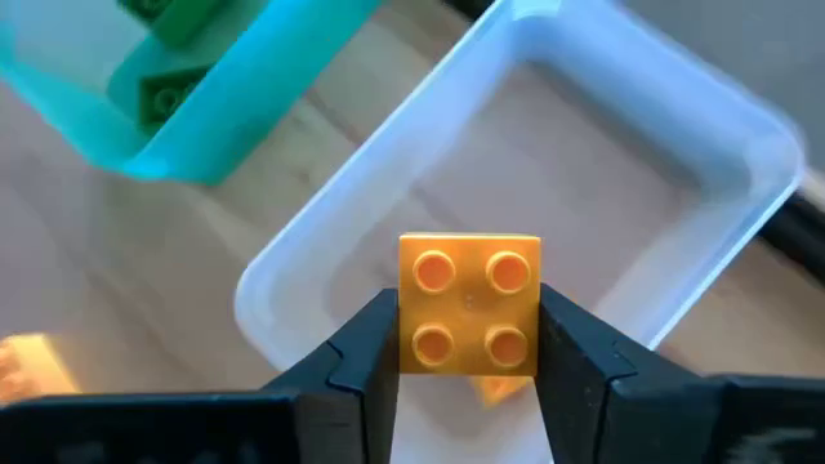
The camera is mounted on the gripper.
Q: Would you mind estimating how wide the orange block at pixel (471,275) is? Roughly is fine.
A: 3cm
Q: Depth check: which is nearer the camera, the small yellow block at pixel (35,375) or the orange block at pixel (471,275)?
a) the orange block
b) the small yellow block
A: a
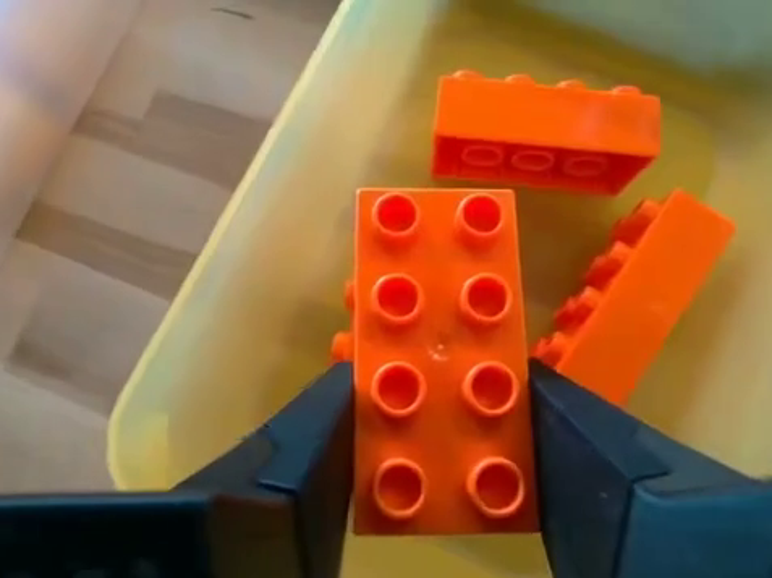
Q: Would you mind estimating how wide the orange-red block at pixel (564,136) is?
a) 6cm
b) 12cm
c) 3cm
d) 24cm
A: c
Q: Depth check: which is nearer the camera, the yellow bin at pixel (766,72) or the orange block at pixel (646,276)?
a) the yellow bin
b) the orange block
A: b
